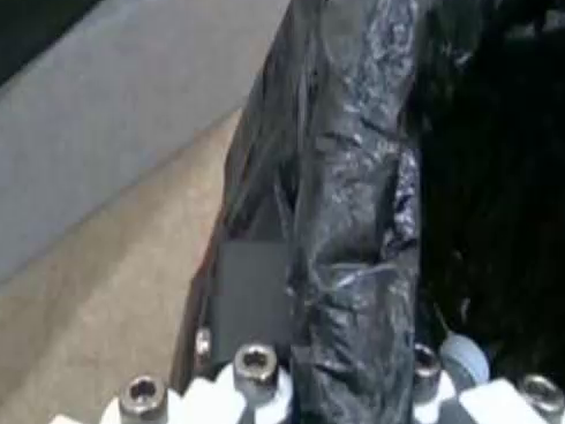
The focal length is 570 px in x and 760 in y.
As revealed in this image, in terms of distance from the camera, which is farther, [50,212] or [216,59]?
[216,59]

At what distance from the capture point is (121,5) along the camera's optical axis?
50.0 cm

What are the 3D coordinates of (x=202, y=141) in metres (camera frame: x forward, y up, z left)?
(0.679, 0.065, 0.098)

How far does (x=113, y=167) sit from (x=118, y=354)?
15.2cm

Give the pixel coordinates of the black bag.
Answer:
(353, 278)

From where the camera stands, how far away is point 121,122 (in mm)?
563

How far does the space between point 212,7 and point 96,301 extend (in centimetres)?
25.8

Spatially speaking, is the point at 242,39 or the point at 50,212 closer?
the point at 50,212

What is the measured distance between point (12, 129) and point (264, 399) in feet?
1.432

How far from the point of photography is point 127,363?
1.712ft

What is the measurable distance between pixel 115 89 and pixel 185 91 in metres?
0.097

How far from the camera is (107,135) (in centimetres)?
55.9

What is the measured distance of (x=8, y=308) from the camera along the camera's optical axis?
0.534 metres

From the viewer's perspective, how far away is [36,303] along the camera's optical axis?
541 millimetres

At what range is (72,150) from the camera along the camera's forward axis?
531mm

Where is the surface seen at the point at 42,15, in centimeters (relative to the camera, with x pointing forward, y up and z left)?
(42.5, 11.4, 18.6)

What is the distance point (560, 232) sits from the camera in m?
0.256
